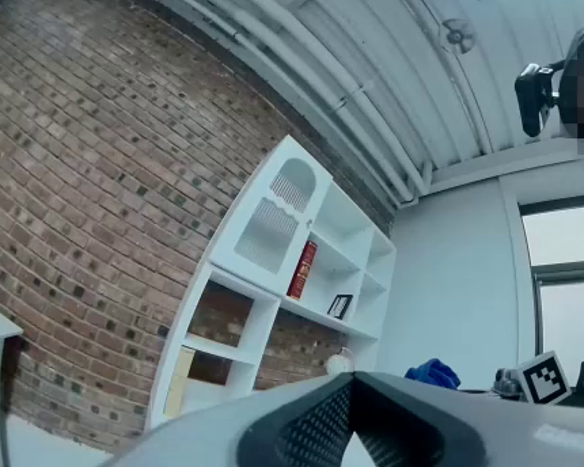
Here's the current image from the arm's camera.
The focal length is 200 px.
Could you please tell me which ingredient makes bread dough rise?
Yeast

What's the as-the-crow-flies distance from the cloth at (431, 374) to the surface at (408, 131), in mm? Roughly is fine. Use a full sentence.
The Euclidean distance from the cloth at (431, 374) to the surface at (408, 131) measures 1909 mm.

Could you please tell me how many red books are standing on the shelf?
It looks like a few, but the exact number is unclear

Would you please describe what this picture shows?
A tilted wide-angle view shows a dark gripper over a pale surface, with a white shelving unit against a brick wall, a crumpled blue item, a black-and-white marker and a window.

Where along the depth axis is the cloth at (431, 374), counting from the camera, in mm? Roughly is fine. Use a full sentence.
Along the camera's viewing axis, the cloth at (431, 374) is 205 mm out.

Camera distance of the surface at (424, 166), in mm? Roughly is fine. Use a full sentence.
Measured from the camera, the surface at (424, 166) is 1643 mm away.

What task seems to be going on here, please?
No clear task; the gripper looks empty

